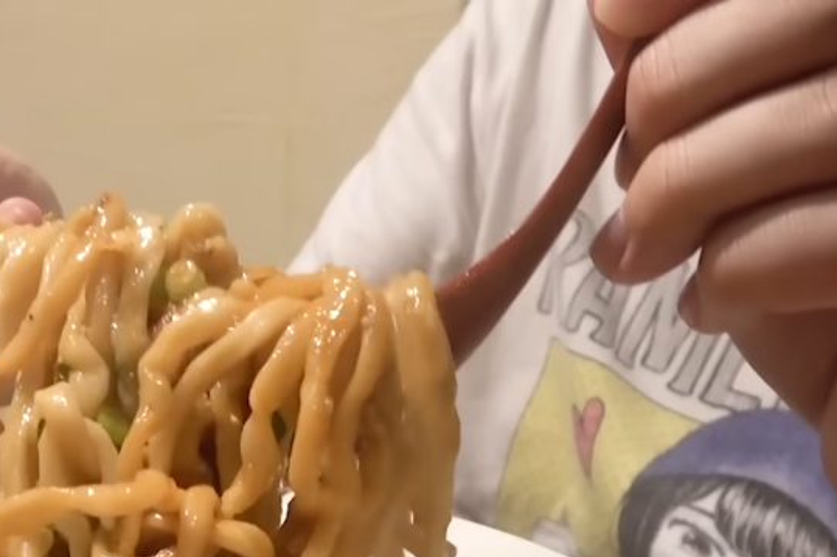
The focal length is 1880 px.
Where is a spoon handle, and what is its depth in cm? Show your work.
Position in the image: (533, 235)
Edges: (452, 359), (634, 48)
Apparent span = √((634 - 452)² + (359 - 48)²) = 360 px
True span ≈ 7.6 cm
Distance from the camera = focal length · true span / apparent span = 1880 · 7.6 / 360 = 39.7 cm
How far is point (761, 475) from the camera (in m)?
0.49
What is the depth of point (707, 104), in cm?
35.8
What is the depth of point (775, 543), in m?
0.48
